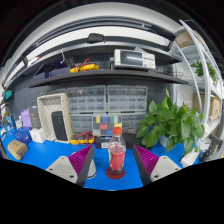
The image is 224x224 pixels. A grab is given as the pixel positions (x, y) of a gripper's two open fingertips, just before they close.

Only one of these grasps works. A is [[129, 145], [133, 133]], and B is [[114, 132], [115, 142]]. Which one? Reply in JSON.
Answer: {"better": "B", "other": "misses"}

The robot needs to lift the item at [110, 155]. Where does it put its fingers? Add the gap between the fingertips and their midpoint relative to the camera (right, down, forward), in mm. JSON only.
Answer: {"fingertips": [[105, 137], [128, 137]], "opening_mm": 71, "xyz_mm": [13, 78, 254]}

